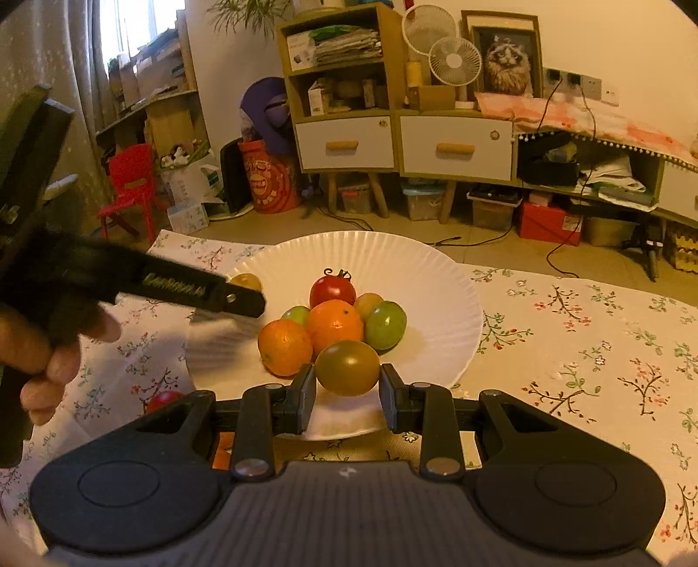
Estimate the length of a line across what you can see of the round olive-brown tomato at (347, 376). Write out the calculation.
True size ≈ 2.5 cm
Opposite edges: (347, 340), (347, 396)
Size in pixels = 396 - 340 = 56 px
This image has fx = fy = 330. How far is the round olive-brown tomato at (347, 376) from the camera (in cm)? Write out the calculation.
Distance = focal length × true size / size in pixels = 330 × 2.5 / 56 = 14.7 cm
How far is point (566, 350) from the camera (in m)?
0.199
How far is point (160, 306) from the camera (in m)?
0.321
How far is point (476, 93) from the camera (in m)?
0.859
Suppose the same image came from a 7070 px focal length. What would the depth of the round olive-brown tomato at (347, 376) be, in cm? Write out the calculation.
Distance = focal length × true size / size in pixels = 7070 × 2.5 / 56 = 315.6 cm
